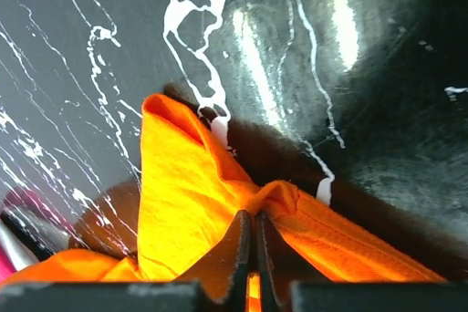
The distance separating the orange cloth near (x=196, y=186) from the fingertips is 1.3 inches.
